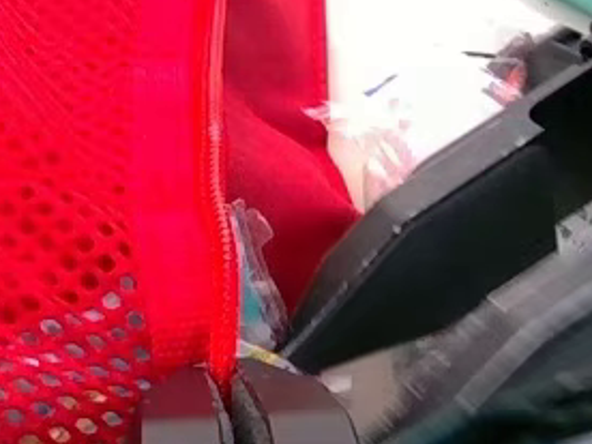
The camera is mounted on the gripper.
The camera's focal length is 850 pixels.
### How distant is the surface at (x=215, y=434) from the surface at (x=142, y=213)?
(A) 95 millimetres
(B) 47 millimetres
B

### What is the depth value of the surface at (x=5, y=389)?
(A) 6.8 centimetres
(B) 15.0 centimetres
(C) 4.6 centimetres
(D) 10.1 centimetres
D

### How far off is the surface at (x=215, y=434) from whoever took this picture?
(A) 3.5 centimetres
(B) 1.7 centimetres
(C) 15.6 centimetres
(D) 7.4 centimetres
D

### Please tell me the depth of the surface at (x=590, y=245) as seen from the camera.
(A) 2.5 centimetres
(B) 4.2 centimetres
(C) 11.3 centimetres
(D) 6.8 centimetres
C

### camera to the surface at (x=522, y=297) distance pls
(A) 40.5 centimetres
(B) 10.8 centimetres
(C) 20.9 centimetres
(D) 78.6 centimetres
B

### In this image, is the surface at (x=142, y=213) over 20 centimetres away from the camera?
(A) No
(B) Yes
A

